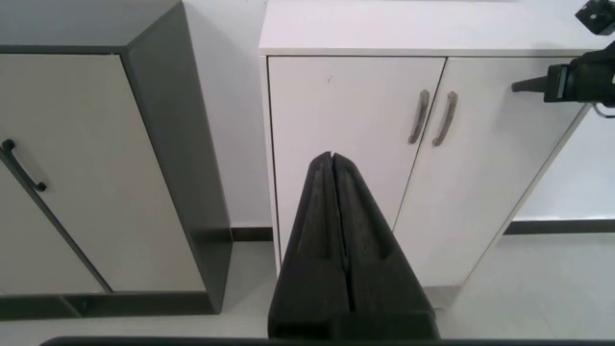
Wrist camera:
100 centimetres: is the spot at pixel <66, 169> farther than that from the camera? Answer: no
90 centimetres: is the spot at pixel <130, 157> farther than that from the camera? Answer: no
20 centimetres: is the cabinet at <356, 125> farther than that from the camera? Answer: yes
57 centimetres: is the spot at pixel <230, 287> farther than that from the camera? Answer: yes
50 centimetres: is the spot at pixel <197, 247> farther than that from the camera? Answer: yes
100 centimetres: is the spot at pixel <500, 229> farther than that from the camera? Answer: no
